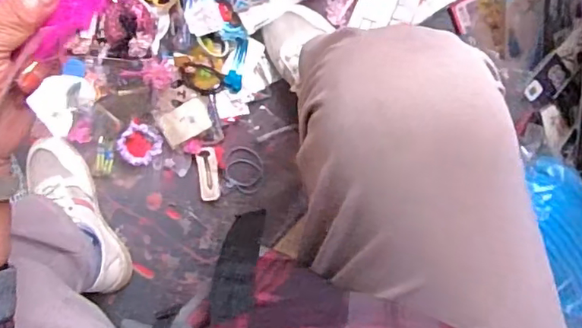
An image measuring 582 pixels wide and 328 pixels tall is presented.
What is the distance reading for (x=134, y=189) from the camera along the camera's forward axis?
79.8 cm

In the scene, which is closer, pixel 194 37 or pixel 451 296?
pixel 451 296

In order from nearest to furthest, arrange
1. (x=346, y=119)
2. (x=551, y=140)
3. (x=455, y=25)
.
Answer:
(x=346, y=119), (x=551, y=140), (x=455, y=25)

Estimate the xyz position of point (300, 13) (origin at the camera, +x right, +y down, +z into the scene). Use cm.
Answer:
(1.1, -20.3, 73.3)

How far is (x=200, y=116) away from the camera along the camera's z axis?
0.754m

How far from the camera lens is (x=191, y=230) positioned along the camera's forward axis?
0.814 m

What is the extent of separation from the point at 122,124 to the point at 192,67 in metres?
0.136

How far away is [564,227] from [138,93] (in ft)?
1.778

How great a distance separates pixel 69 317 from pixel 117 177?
38.6 cm

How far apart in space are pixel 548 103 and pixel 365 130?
17.63 inches

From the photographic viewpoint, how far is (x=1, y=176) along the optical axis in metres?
0.307

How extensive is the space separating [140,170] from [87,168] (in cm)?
8.0

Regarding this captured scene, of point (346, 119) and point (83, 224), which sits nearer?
point (346, 119)

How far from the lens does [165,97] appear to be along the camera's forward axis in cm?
74.3

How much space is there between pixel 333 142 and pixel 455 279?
0.337ft

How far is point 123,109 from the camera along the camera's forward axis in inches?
29.65

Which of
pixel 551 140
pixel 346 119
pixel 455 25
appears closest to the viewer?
pixel 346 119

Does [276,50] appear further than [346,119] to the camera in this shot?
Yes

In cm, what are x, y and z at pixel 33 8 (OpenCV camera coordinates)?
(-13.6, -8.2, 26.9)

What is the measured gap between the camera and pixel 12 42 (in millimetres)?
270

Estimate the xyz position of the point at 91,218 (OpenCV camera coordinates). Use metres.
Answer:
(-0.279, 0.075, 0.740)

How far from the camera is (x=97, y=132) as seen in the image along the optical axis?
0.768 meters

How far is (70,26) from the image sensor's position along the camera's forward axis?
278 millimetres
